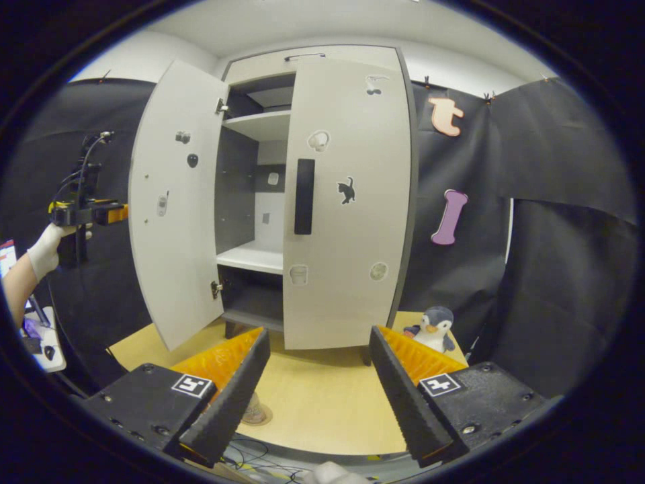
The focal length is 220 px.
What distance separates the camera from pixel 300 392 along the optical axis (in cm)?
43.9

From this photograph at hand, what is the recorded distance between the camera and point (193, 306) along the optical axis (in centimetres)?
45.1

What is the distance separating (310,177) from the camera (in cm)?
37.3

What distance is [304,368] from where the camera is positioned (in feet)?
1.792

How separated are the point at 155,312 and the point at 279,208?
1.973 ft

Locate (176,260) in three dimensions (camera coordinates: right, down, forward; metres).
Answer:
(-0.320, 0.044, 0.392)

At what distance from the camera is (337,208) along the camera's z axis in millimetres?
422

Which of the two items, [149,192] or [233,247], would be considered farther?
[233,247]

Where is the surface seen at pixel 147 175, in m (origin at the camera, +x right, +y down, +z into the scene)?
(-0.314, -0.141, 0.274)

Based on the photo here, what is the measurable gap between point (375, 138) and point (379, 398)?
716 mm

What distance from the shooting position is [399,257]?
0.448 m

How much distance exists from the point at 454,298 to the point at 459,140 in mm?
939

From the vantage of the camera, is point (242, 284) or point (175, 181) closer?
point (175, 181)

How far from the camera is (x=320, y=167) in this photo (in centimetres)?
40.1

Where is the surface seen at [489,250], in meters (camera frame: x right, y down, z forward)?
(0.882, 0.042, 0.884)

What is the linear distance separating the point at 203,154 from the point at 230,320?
55.7 centimetres

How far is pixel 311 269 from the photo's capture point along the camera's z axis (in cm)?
45.2

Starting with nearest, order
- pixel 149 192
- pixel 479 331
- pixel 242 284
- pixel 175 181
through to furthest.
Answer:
pixel 149 192
pixel 175 181
pixel 242 284
pixel 479 331

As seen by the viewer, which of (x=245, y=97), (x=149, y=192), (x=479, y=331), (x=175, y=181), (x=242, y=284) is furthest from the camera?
(x=479, y=331)

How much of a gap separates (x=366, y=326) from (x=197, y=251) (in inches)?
18.52

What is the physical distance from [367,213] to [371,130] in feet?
0.657

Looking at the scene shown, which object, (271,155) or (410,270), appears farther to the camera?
(410,270)

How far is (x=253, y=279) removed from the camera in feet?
2.706
